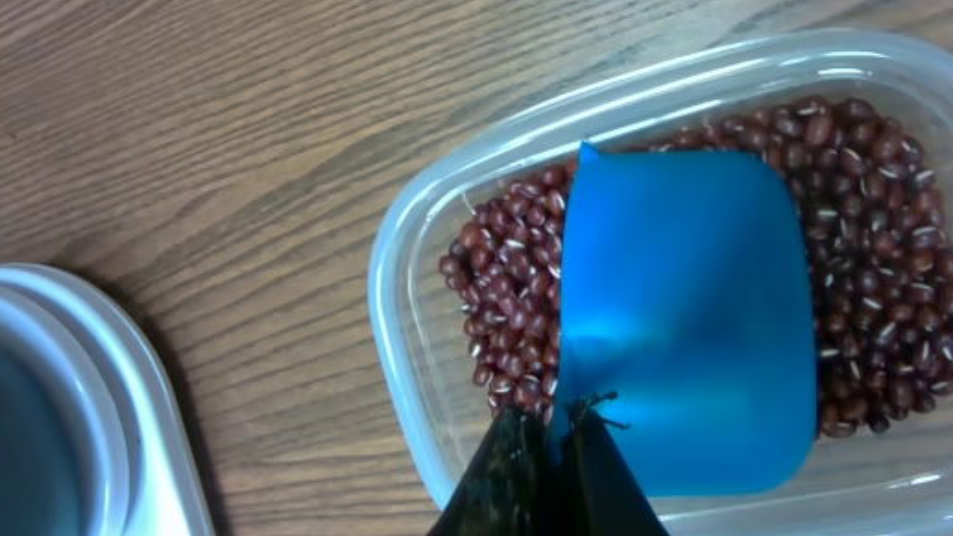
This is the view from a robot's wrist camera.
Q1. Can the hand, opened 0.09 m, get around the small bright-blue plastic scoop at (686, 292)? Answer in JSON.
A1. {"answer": true}

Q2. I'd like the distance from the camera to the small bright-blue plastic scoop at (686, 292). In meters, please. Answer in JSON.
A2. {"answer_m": 0.112}

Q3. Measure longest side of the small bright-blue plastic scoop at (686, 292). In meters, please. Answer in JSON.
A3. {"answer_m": 0.071}

